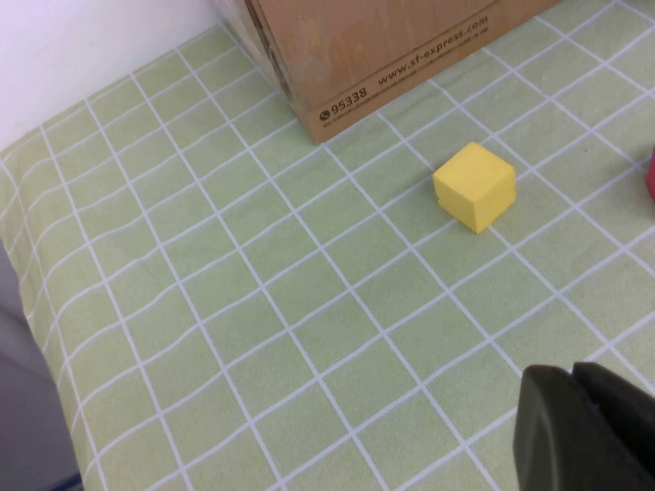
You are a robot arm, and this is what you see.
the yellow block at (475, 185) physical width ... 4.8cm
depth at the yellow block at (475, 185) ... 38.0cm
